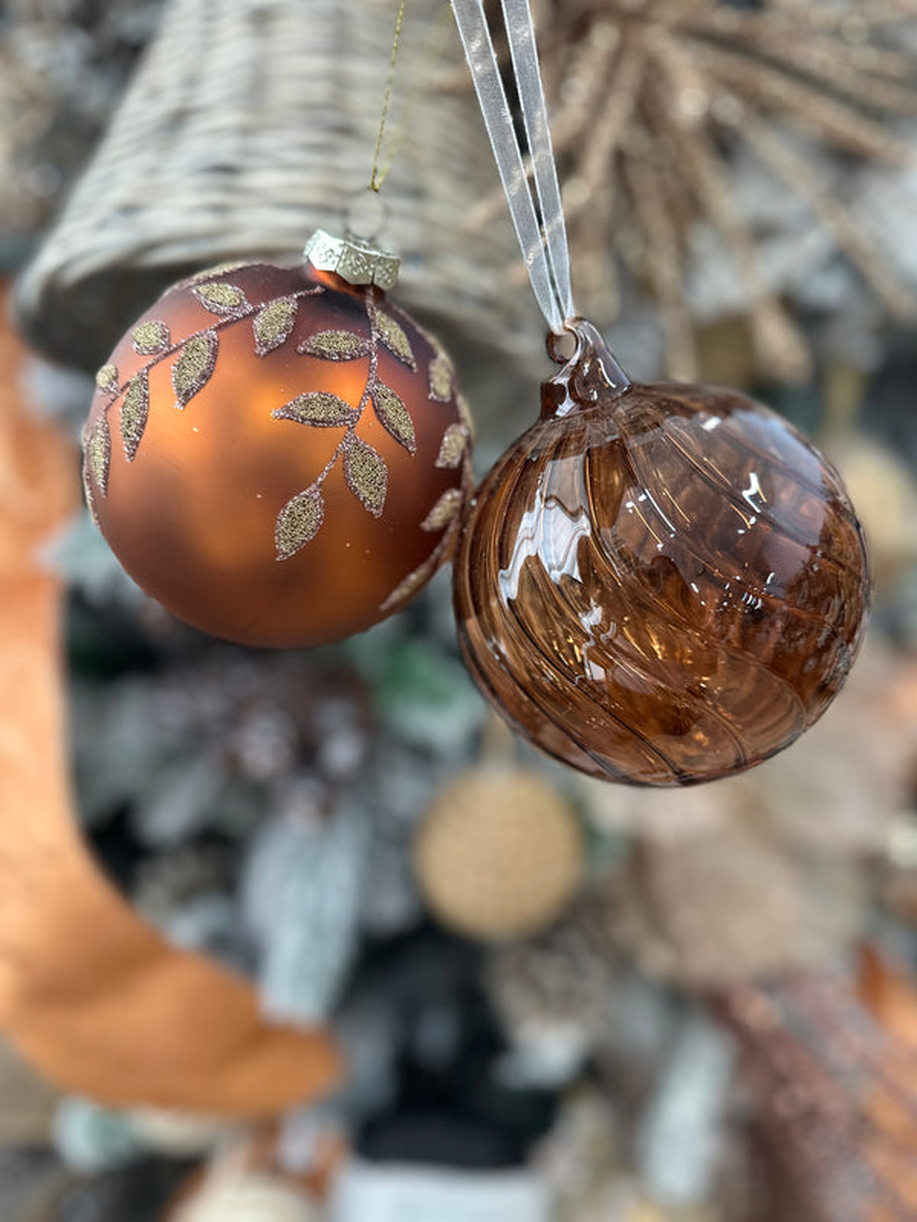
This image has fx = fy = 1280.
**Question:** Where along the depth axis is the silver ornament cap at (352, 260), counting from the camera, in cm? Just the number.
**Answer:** 26.8

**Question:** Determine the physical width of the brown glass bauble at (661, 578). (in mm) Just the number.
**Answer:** 81

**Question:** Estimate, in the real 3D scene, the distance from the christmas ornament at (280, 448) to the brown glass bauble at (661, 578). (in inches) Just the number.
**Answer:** 3.1

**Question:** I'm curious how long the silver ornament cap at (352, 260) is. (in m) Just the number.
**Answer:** 0.020

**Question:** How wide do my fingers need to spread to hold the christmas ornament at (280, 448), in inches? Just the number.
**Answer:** 3.1

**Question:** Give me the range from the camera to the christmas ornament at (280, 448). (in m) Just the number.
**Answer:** 0.254

